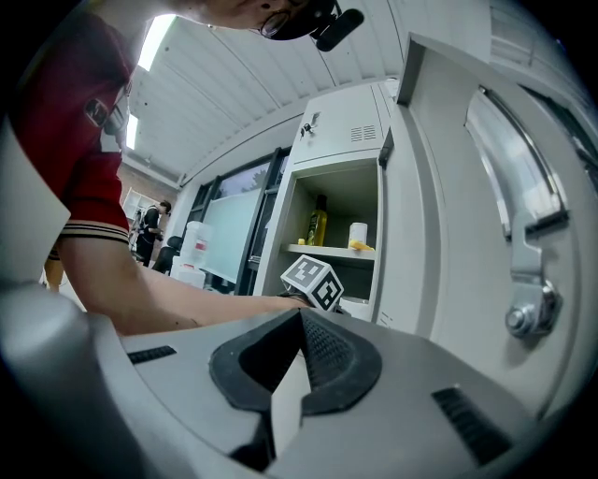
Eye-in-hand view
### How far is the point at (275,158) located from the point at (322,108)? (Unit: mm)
Approximately 1470 mm.

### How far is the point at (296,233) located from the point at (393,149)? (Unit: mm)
Approximately 334 mm.

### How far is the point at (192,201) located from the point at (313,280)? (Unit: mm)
Approximately 4047 mm.

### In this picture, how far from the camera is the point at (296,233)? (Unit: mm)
Looks like 439 mm.

